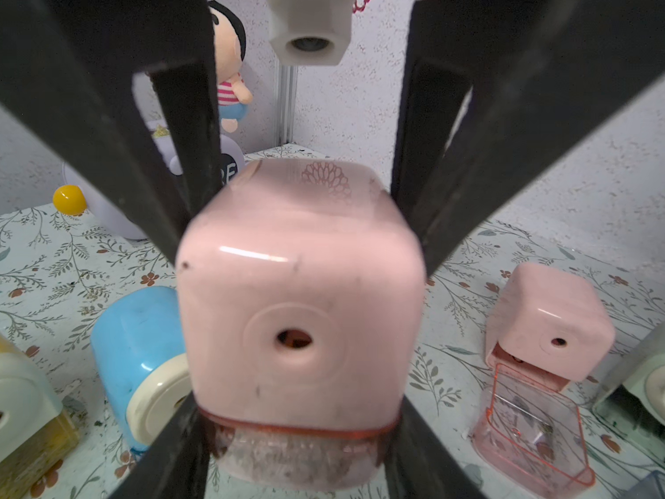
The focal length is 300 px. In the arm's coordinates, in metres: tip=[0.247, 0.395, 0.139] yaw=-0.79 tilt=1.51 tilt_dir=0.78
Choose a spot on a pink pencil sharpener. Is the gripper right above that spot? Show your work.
Pink pencil sharpener: pixel (301, 263)
Where the gripper would land: (298, 408)
Error right in the picture ≈ -0.001 m
Error up in the picture ≈ -0.010 m (as if seen from straight overhead; perspective puts the point's pixel above the landing spot)
Picture right, in the arm's axes = (cos(yaw), sin(yaw)) = (cos(-0.79), sin(-0.79)) = (0.704, -0.710)
Picture up, in the arm's axes = (-sin(yaw), cos(yaw)) = (0.710, 0.704)
Move = error right × picture right + error up × picture up = -0.001 × (0.704, -0.710) + (-0.010) × (0.710, 0.704) = (-0.008, -0.006) m
New position = tip + move = (0.247, 0.395) + (-0.008, -0.006) = (0.239, 0.389) m
Length of the move = √((-0.008)² + (-0.006)²) = 0.010 m
Lined up (within 0.02 m)? 0.010 < 0.02, so yes
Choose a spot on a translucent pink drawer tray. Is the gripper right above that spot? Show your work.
Translucent pink drawer tray: pixel (528, 435)
Where the gripper would land: (298, 408)
Error right in the picture ≈ 0.172 m
Error up in the picture ≈ 0.064 m (as if seen from straight overhead; perspective puts the point's pixel below the landing spot)
Picture right, in the arm's axes = (cos(yaw), sin(yaw)) = (cos(-0.79), sin(-0.79)) = (0.704, -0.710)
Picture up, in the arm's axes = (-sin(yaw), cos(yaw)) = (0.710, 0.704)
Move = error right × picture right + error up × picture up = 0.172 × (0.704, -0.710) + 0.064 × (0.710, 0.704) = (0.167, -0.077) m
New position = tip + move = (0.247, 0.395) + (0.167, -0.077) = (0.414, 0.318) m
Length of the move = √(0.167² + (-0.077)²) = 0.184 m
Lined up (within 0.02 m)? 0.184 ≥ 0.02, so no
